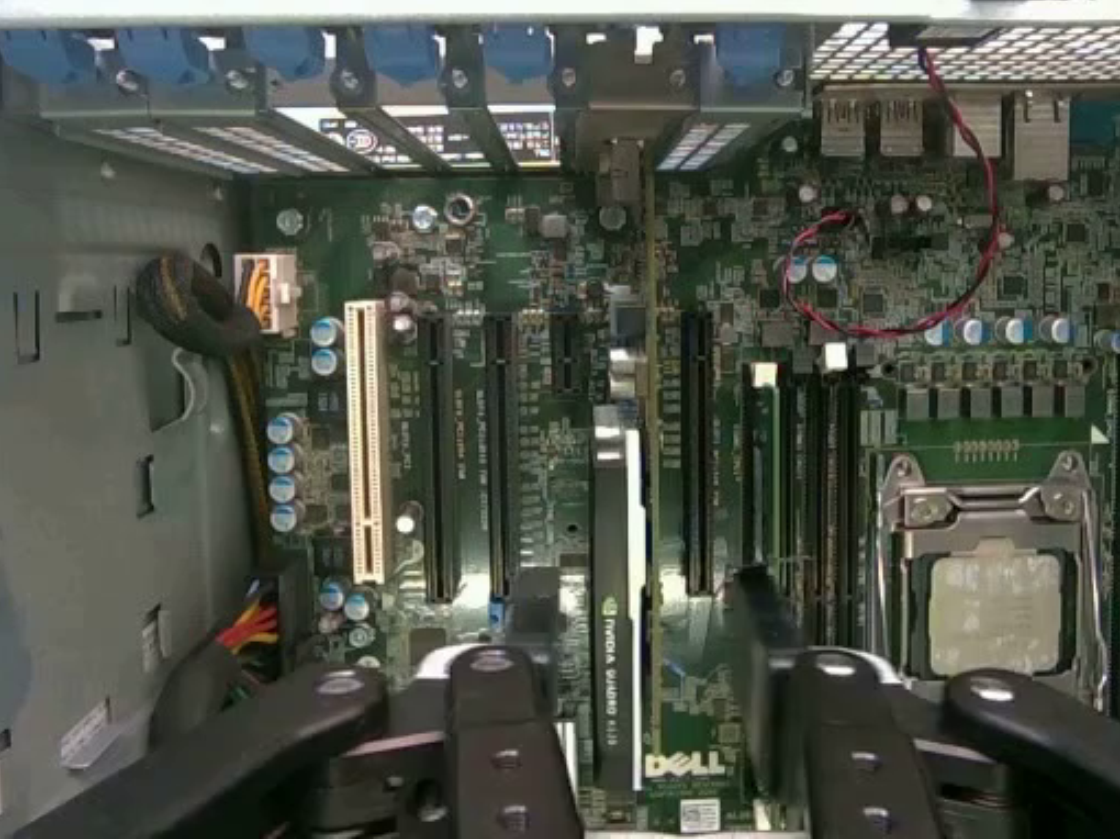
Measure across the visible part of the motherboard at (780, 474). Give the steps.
Real size ≈ 27.3 cm
Edge pixels: (272, 508), (1118, 452)
Size in the image = sqrt((1118 - 272)^2 + (508 - 452)^2) = 848 px
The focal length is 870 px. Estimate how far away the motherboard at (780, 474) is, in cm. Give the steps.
Distance from the camera = focal length * real size / size in the image = 870 * 27.3 / 848 = 28.0 cm
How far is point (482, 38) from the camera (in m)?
0.149
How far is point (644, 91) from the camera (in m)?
0.160
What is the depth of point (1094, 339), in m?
0.280
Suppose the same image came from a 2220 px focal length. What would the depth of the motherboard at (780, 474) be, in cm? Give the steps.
Distance from the camera = focal length * real size / size in the image = 2220 * 27.3 / 848 = 71.5 cm
